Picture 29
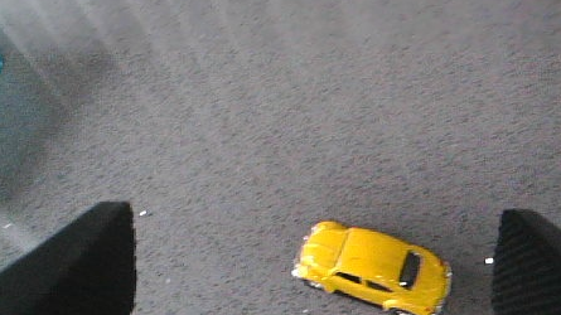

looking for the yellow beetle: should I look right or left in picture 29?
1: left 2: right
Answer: 2
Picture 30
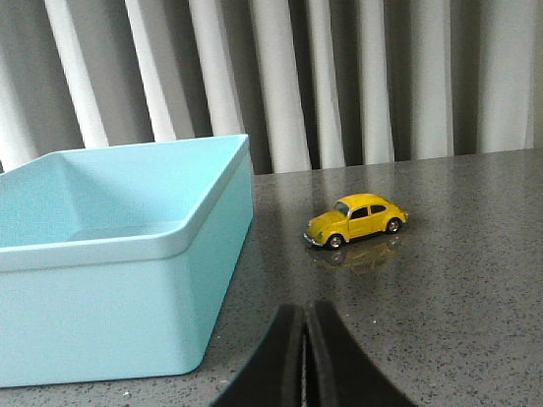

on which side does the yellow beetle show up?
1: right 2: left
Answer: 1
